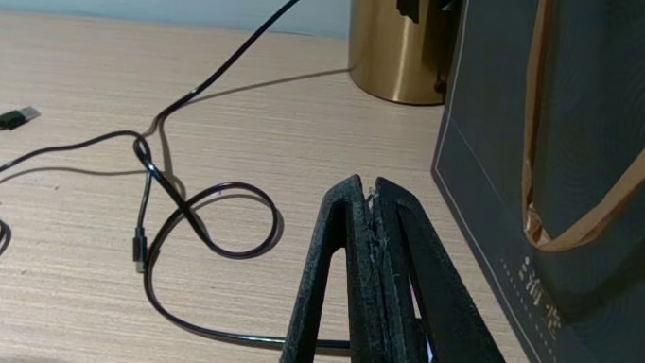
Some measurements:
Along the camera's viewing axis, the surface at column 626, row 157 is 9.9 inches out.
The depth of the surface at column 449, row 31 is 20.1 inches.
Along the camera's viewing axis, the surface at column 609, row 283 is 10.7 inches out.
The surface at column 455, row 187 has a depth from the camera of 17.1 inches.
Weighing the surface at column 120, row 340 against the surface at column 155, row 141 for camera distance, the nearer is the surface at column 120, row 340.
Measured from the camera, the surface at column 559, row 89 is 11.5 inches away.
